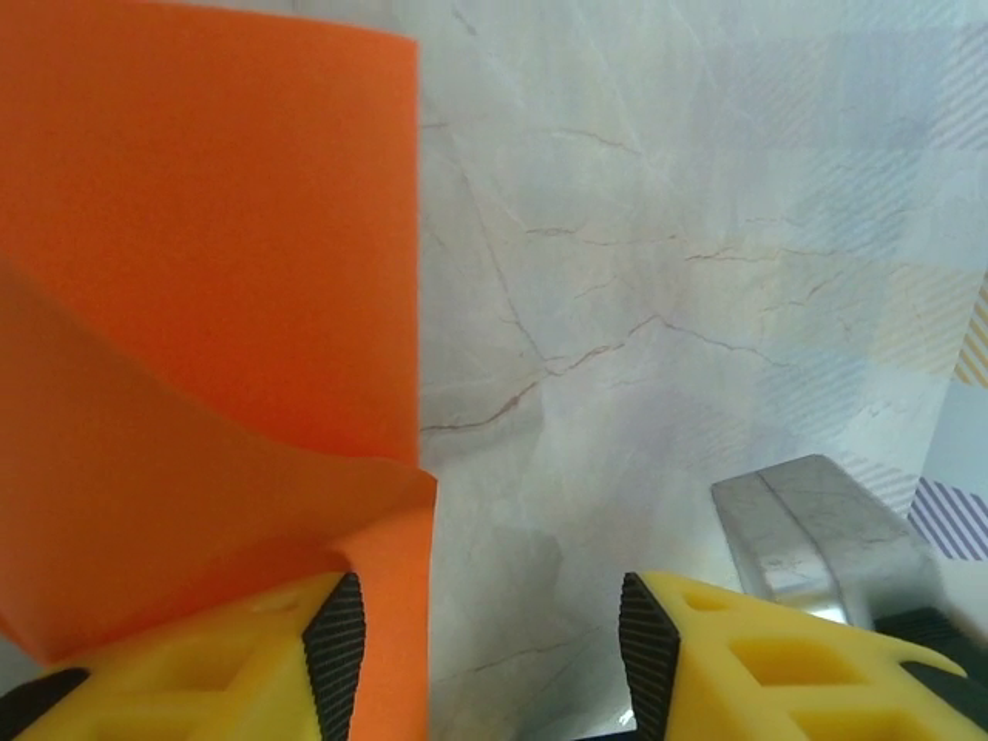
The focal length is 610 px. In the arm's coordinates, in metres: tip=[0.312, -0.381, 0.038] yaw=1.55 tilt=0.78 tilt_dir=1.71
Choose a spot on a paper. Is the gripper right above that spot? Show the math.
Paper: at (201, 309)
Going straight down, the gripper lands at: (419, 553)
Offset right in the picture ≈ -0.029 m
Offset up in the picture ≈ 0.048 m
Picture right, in the arm's axes = (cos(yaw), sin(yaw)) = (cos(1.55), sin(1.55)) = (0.021, 1.000)
Picture up, in the arm's axes = (-sin(yaw), cos(yaw)) = (-1.000, 0.021)
Move = offset right × picture right + offset up × picture up = -0.029 × (0.021, 1.000) + 0.048 × (-1.000, 0.021) = (-0.049, -0.028) m
New position = tip + move = (0.312, -0.381) + (-0.049, -0.028) = (0.263, -0.409) m
Length of the move = √((-0.049)² + (-0.028)²) = 0.056 m
Lined up (within 0.02 m)? 0.056 ≥ 0.02, so no
